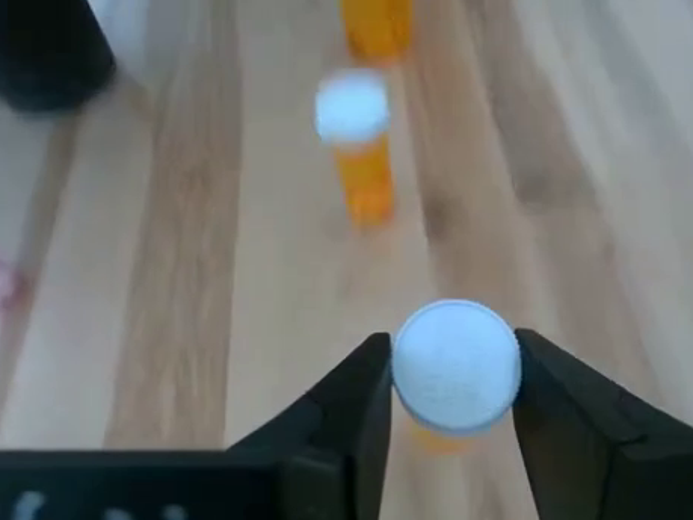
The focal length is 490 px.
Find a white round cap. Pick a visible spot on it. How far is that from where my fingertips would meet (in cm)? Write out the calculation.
Where the fingertips would meet: at (449, 354), depth ~ 10.9 cm
White round cap: at (456, 363), depth ~ 9.4 cm
Forward = object depth - fingertip depth = 9.4 - 10.9 = -1.5 cm
Right of the fingertips ~ 0.0 cm
Down from the fingertips ~ -0.1 cm
Straight-line distance = sqrt(forward**2 + right**2 + down**2) = sqrt((-1.5)**2 + 0.0**2 + (-0.1)**2) = 1.5 cm
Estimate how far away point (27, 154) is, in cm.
26.2
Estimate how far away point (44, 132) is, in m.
0.269
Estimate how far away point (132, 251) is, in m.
0.227
